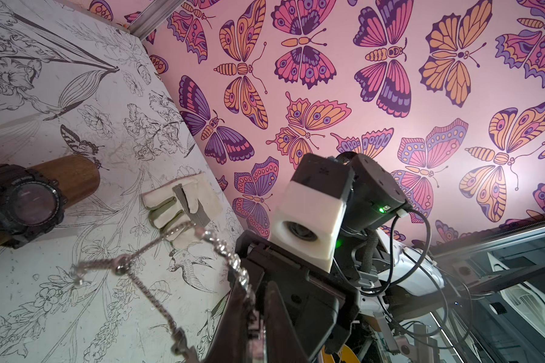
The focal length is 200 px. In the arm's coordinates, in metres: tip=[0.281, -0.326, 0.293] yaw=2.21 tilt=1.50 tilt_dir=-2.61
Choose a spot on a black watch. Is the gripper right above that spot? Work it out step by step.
Black watch: at (25, 204)
Where the gripper would land: below the picture
Gap right in the picture ≈ -0.089 m
Gap up in the picture ≈ 0.085 m
Picture right, in the arm's axes = (cos(yaw), sin(yaw)) = (cos(2.21), sin(2.21)) = (-0.597, 0.803)
Picture up, in the arm's axes = (-sin(yaw), cos(yaw)) = (-0.803, -0.597)
Move = gap right · picture right + gap up · picture up = -0.089 · (-0.597, 0.803) + 0.085 · (-0.803, -0.597) = (-0.015, -0.122) m
Goal = tip + move = (0.281, -0.326) + (-0.015, -0.122) = (0.266, -0.448) m
Distance to move = √((-0.015)² + (-0.122)²) = 0.123 m
Lined up (within 0.02 m)? 0.123 ≥ 0.02, so no
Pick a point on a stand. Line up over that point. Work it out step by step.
Stand: at (74, 177)
Where the gripper would land: below the picture
Gap right in the picture ≈ -0.082 m
Gap up in the picture ≈ 0.143 m
Picture right, in the arm's axes = (cos(yaw), sin(yaw)) = (cos(2.21), sin(2.21)) = (-0.597, 0.803)
Picture up, in the arm's axes = (-sin(yaw), cos(yaw)) = (-0.803, -0.597)
Move = gap right · picture right + gap up · picture up = -0.082 · (-0.597, 0.803) + 0.143 · (-0.803, -0.597) = (-0.066, -0.151) m
Goal = tip + move = (0.281, -0.326) + (-0.066, -0.151) = (0.215, -0.477) m
Distance to move = √((-0.066)² + (-0.151)²) = 0.165 m
Lined up to begin with (within 0.02 m)? 0.165 ≥ 0.02, so no
